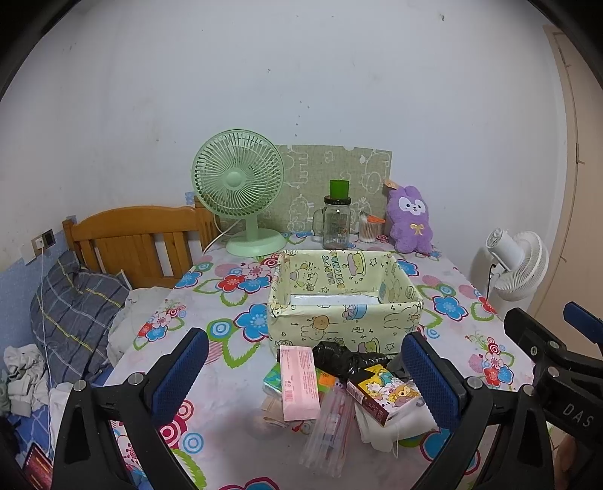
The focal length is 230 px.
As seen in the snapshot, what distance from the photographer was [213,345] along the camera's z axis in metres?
0.33

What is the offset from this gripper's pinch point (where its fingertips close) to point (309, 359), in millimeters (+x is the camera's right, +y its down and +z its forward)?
(7, 80, 133)

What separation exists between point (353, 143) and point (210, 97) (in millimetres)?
492

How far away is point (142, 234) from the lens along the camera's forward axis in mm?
751

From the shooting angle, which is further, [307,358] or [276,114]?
[276,114]

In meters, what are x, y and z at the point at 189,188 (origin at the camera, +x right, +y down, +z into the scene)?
(-0.399, -0.262, 0.704)

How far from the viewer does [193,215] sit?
713mm

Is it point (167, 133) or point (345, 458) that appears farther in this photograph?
point (167, 133)

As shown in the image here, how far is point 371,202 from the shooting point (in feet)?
2.38

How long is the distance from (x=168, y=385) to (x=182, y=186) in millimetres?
803

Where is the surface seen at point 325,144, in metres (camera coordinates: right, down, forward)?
(0.066, -0.367, 0.646)

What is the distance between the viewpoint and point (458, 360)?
11.20 inches

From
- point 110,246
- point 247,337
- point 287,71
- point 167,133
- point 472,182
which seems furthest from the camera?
point 110,246

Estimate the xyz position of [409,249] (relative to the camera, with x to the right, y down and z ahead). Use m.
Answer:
(0.304, -0.042, 0.625)

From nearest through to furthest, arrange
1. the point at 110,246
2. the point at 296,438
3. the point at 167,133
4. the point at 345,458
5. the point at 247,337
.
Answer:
the point at 345,458
the point at 296,438
the point at 247,337
the point at 167,133
the point at 110,246

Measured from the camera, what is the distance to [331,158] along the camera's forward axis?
0.67 metres

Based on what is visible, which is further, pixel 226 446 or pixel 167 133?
pixel 167 133

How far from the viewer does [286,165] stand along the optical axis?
2.228ft

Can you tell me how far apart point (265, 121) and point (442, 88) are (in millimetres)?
625

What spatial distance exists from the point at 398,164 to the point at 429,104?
0.26 m

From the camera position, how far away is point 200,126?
1.994 feet

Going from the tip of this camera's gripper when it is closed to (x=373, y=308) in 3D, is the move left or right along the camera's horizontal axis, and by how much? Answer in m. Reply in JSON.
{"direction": "right", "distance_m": 0.083}

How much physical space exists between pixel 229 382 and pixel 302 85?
765 mm

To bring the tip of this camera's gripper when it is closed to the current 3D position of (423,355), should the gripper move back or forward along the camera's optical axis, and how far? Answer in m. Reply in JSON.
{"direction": "back", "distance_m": 0.046}

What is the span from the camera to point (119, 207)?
0.72 metres

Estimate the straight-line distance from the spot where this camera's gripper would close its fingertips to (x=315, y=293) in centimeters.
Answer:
29.8

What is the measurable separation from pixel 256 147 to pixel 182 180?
39.7cm
